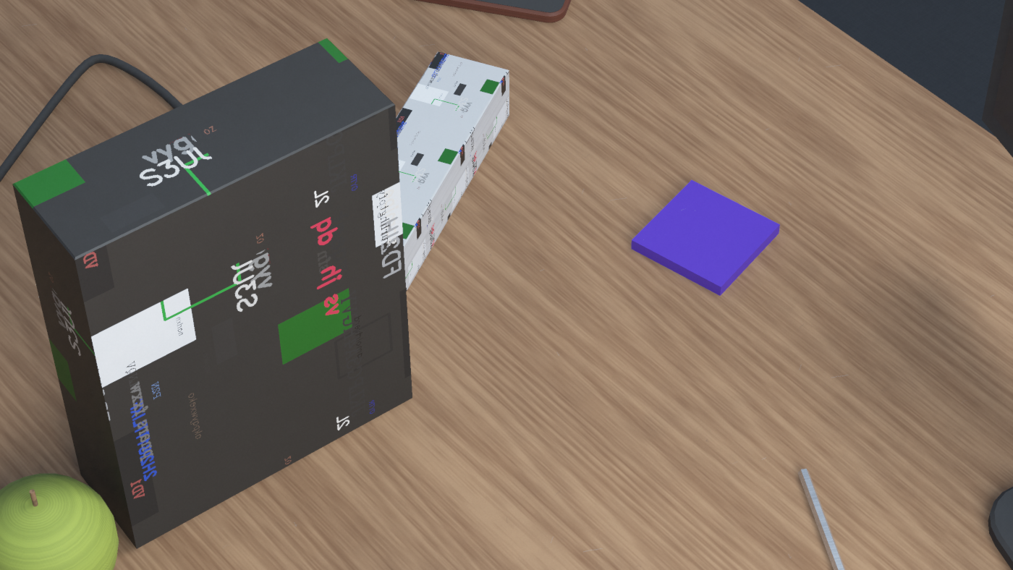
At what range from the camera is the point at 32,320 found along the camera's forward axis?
4.103 ft

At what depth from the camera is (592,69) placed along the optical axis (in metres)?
1.388

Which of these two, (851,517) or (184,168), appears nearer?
(184,168)

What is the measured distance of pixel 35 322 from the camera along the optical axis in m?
1.250

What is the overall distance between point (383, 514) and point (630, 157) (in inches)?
11.60

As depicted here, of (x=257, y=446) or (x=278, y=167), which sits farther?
(x=257, y=446)

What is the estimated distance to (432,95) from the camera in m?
1.319

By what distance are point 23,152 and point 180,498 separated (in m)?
0.300

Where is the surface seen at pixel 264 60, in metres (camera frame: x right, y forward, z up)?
(-0.149, 1.396, 0.138)

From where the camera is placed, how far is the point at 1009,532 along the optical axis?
113.5 cm

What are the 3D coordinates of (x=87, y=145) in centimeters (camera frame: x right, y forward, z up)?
(-24.8, 134.6, 8.3)

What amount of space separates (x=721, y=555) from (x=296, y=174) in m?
0.293

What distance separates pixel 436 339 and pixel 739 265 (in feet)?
0.574

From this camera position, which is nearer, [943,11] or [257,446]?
[257,446]

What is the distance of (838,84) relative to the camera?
1.377 metres

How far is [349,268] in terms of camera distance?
1109mm

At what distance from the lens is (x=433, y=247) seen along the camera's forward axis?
1286 millimetres
